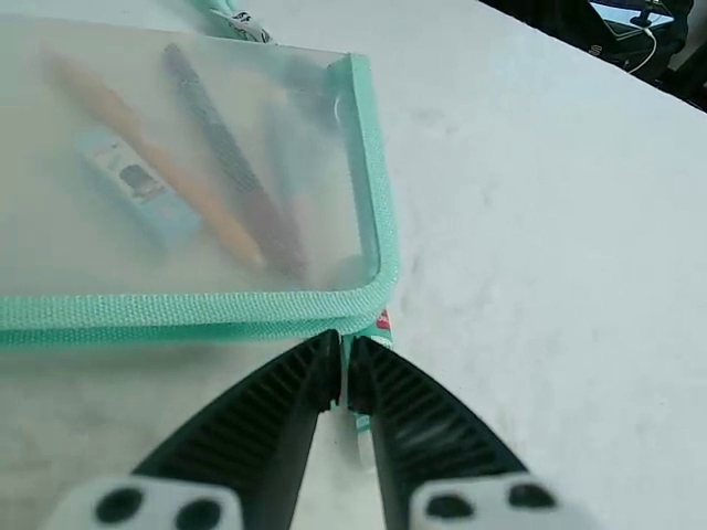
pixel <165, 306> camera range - 0.149 meters
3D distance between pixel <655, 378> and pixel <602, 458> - 0.062 meters
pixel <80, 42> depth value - 0.235 meters
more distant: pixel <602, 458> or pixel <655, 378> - pixel <655, 378>
